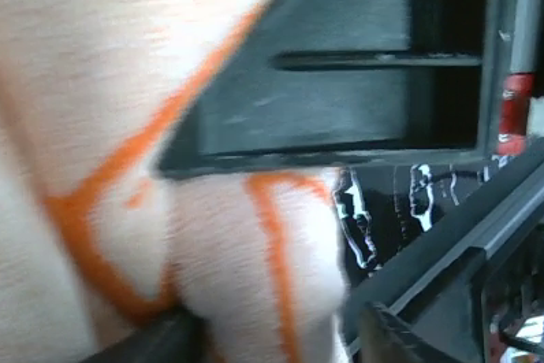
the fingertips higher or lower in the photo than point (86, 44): lower
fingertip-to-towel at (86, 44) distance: 0.08 meters
